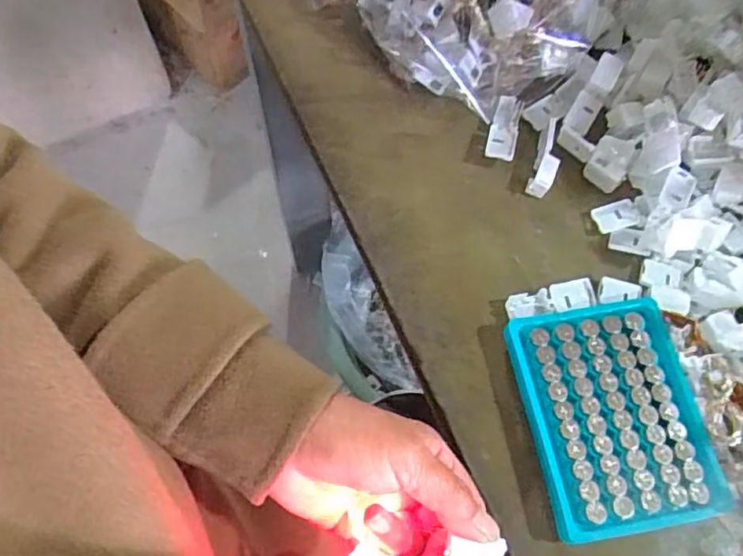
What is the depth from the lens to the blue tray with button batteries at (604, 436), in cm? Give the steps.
Opposite edges: (587, 307), (649, 532)
True size parallel to the image plane: about 13.5 cm
Size in the image = sqrt((649 - 587)^2 + (532 - 307)^2) = 233 px
Focal length: about 610 px
Distance = focal length * true size / size in the image = 610 * 13.5 / 233 = 35.3 cm
